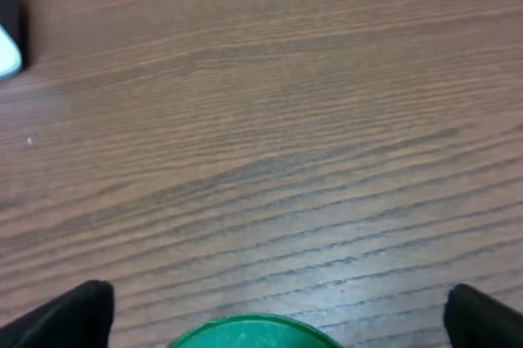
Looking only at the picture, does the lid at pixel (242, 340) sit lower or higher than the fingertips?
lower

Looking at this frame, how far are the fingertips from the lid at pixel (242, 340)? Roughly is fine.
0.02 m

